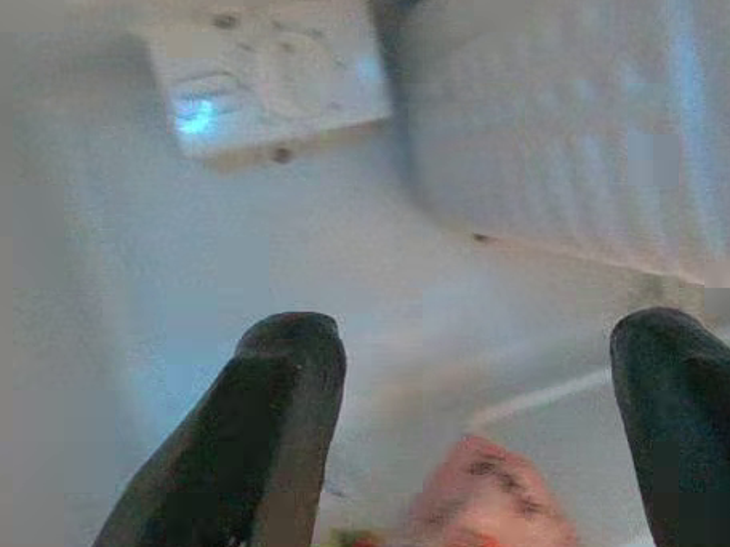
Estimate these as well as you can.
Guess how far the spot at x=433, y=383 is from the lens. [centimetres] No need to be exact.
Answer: Maybe 31 centimetres.
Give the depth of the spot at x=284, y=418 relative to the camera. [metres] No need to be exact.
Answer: I'd estimate 0.07 metres.
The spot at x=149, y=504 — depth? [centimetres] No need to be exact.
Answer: Roughly 6 centimetres.
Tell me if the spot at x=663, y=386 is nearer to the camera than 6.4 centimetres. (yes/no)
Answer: no
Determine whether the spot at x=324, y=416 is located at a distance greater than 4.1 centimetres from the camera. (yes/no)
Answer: yes
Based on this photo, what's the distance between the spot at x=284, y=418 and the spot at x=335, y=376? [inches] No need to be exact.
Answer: 1 inch or so.
